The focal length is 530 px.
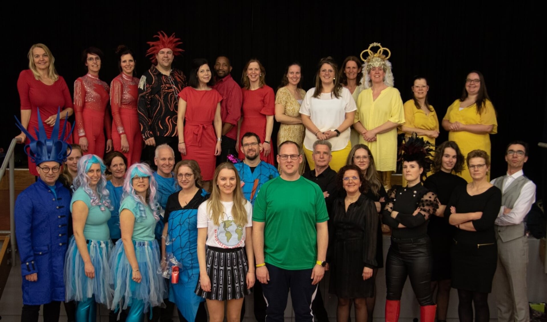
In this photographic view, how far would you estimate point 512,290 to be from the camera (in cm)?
401

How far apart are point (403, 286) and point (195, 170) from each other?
1843 mm

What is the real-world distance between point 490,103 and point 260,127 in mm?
2163

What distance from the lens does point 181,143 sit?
476cm

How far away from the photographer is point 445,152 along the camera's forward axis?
4082 mm

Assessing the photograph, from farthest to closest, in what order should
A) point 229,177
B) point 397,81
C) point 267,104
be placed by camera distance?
point 397,81 → point 267,104 → point 229,177

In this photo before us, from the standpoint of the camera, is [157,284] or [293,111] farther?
[293,111]

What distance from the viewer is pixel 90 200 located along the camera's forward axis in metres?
3.61

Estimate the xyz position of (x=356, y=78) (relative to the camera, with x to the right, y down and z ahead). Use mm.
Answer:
(812, -800, 5152)

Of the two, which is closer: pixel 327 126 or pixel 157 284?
pixel 157 284

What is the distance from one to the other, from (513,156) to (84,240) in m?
3.18

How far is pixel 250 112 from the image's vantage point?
5027 mm

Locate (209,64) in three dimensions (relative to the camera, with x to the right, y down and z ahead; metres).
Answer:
(-0.59, -0.89, 4.86)

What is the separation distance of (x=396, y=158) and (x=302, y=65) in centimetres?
257

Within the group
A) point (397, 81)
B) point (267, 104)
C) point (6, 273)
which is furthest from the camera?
point (397, 81)

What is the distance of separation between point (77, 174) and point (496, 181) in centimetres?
320

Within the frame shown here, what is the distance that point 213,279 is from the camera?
3.46 meters

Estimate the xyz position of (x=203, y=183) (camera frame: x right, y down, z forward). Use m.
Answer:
(-0.54, 0.17, 4.07)

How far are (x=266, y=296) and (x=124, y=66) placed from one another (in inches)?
101

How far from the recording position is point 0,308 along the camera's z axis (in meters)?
4.45

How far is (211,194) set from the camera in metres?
3.50

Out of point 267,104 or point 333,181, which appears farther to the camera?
point 267,104

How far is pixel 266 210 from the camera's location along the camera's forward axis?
3.46 meters
